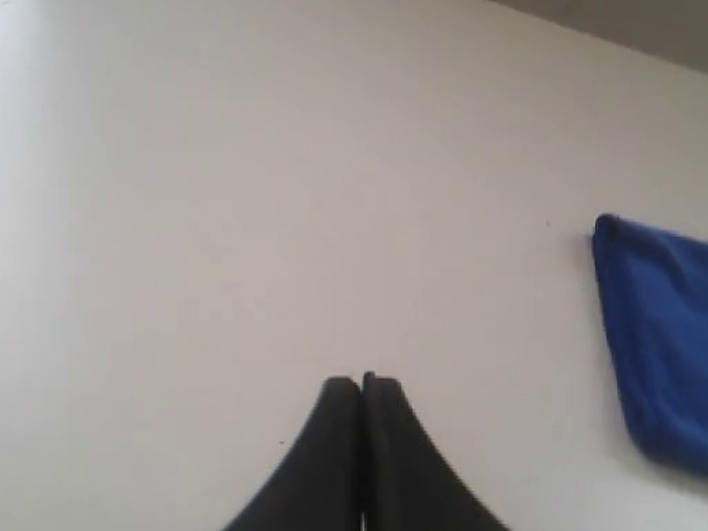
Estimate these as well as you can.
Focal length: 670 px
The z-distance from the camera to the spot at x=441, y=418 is 28 centimetres.
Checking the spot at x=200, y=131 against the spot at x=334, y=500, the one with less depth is the spot at x=334, y=500.
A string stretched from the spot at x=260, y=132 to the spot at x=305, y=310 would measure 14 centimetres.
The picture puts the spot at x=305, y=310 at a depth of 30 centimetres.
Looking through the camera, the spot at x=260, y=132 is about 39 centimetres away.
